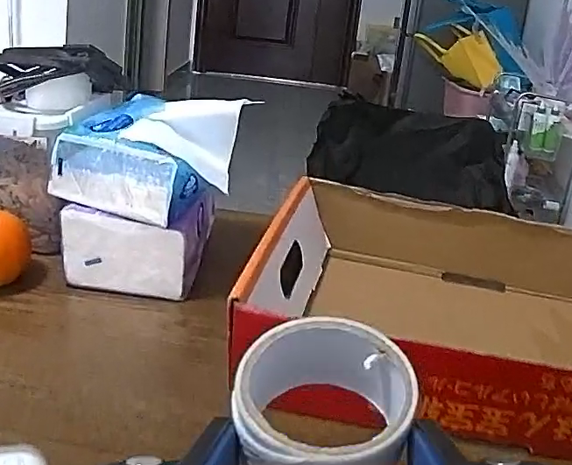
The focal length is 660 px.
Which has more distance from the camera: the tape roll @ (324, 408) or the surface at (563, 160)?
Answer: surface at (563, 160)
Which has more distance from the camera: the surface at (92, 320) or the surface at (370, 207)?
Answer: surface at (370, 207)
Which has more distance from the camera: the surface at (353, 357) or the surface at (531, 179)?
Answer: surface at (531, 179)
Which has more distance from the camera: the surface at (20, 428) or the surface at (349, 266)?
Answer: surface at (349, 266)
